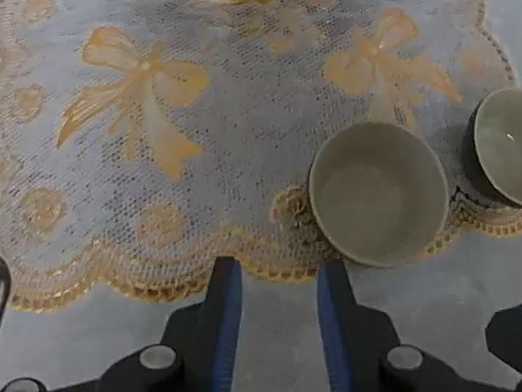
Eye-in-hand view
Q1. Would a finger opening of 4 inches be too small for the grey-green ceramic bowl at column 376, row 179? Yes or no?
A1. no

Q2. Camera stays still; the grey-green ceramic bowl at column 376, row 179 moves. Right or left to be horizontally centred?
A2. left

